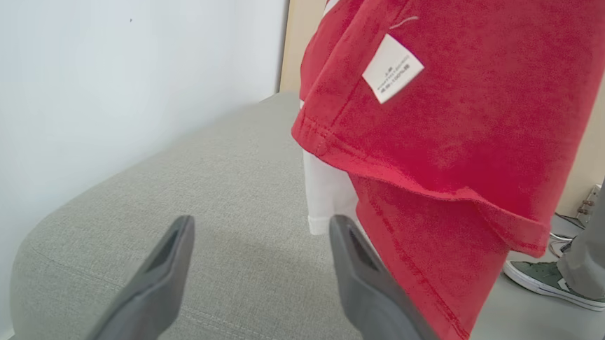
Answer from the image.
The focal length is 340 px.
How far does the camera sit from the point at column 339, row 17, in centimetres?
24.5
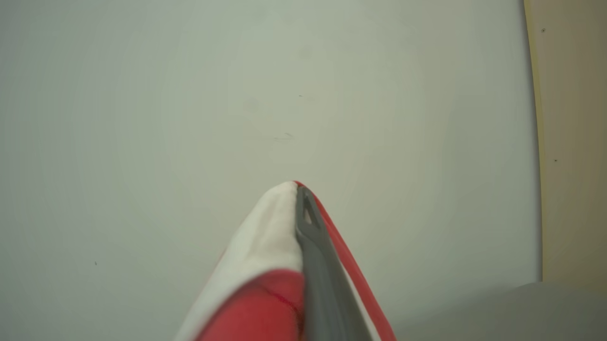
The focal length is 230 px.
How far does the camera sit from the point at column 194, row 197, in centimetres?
50.8
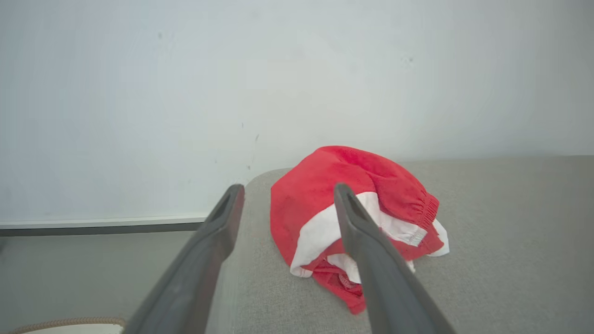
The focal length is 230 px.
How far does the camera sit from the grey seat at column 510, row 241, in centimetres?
31.0
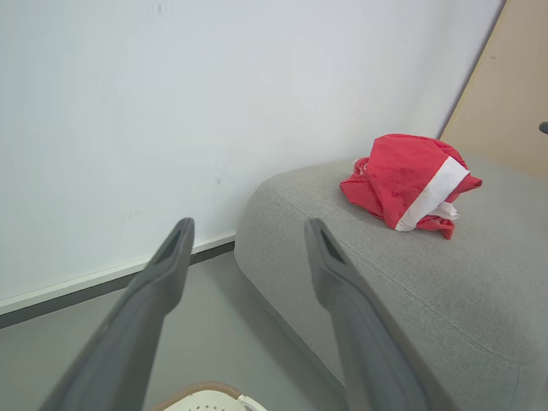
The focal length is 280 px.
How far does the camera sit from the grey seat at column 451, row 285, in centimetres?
40.0
